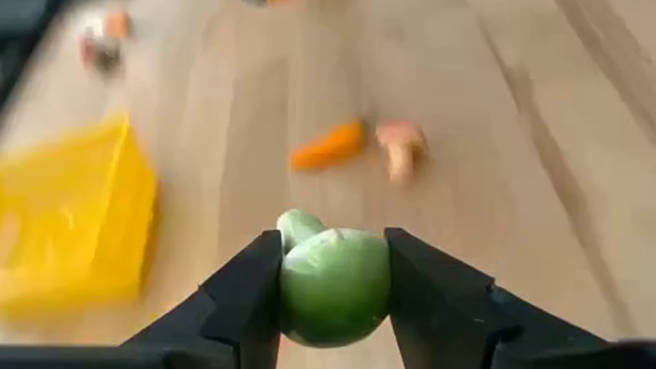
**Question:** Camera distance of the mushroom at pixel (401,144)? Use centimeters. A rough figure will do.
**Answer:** Roughly 26 centimeters.

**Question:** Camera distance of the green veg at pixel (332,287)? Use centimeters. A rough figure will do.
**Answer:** Roughly 9 centimeters.

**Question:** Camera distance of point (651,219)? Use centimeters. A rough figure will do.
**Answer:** Roughly 21 centimeters.

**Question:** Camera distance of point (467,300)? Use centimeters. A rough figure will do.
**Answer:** Roughly 7 centimeters.

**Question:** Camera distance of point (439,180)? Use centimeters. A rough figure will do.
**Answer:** Roughly 26 centimeters.

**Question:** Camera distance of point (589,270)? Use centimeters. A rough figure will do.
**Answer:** Roughly 21 centimeters.

